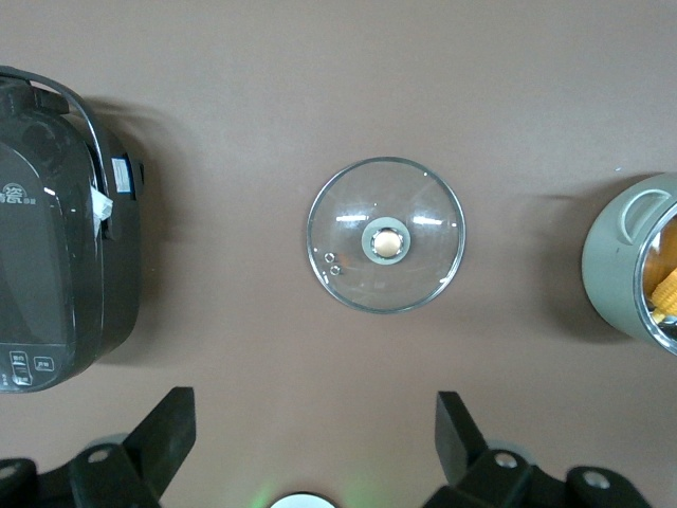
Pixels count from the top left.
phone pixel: can't see any phone
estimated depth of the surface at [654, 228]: 48.4 centimeters
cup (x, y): no cup in this image
